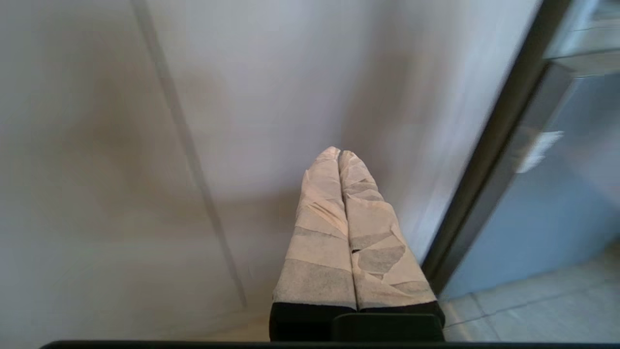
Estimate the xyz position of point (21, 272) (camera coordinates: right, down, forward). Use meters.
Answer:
(-0.497, 0.161, 0.540)

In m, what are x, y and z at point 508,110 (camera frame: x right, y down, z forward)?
(0.368, -0.128, 0.581)

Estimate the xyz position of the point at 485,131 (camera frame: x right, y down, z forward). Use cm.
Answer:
(35.9, -9.8, 64.2)

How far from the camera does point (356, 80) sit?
459 mm

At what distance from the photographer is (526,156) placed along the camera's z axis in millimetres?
558

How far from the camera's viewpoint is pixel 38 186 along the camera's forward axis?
1.433 feet

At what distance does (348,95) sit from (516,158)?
0.357 m

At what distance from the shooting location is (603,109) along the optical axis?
20.37 inches

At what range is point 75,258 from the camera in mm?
552

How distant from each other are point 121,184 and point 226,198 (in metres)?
0.160

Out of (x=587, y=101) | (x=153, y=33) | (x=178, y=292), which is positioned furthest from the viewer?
(x=178, y=292)

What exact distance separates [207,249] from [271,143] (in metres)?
0.286

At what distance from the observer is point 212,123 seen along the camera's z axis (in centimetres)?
44.5

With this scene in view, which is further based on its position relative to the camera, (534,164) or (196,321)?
(196,321)

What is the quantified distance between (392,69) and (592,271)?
1153 millimetres

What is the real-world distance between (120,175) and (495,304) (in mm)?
1105

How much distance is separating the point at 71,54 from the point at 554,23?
0.653 metres

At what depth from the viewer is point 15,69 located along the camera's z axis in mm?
336

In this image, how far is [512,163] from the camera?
596 millimetres

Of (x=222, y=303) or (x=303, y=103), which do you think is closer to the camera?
(x=303, y=103)

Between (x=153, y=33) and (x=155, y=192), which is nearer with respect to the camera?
(x=153, y=33)

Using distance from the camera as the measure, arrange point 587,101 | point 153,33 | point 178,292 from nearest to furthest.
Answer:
point 153,33 → point 587,101 → point 178,292

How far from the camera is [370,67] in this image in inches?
17.76
